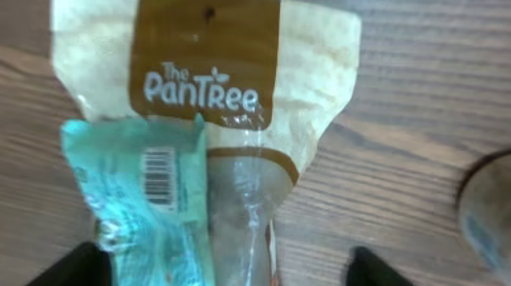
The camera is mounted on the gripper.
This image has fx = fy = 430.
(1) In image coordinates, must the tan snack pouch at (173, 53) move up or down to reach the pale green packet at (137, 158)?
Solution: Down.
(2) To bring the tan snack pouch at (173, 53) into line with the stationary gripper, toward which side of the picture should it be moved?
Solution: Right.
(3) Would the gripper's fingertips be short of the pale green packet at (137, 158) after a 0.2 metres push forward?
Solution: No.
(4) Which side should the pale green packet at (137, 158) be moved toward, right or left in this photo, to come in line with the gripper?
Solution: Right.
